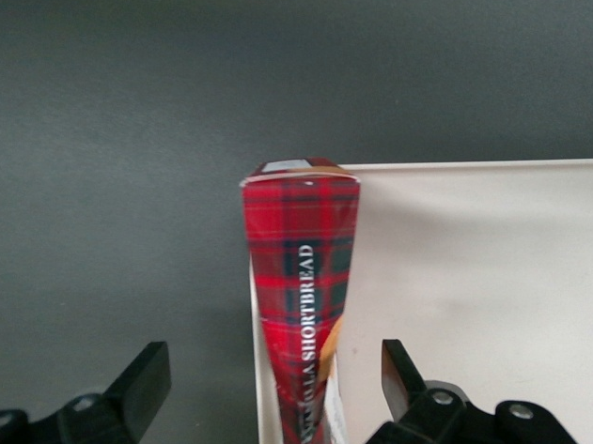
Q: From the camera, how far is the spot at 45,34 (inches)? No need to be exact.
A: 9 inches from the camera.
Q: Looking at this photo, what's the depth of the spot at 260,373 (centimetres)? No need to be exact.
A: It's roughly 25 centimetres from the lens.
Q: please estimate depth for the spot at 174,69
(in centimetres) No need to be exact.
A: It's about 23 centimetres away.
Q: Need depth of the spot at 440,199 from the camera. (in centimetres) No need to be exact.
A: About 24 centimetres.
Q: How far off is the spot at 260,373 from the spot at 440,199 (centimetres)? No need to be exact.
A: The distance is about 17 centimetres.
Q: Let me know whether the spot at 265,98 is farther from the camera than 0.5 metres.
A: no
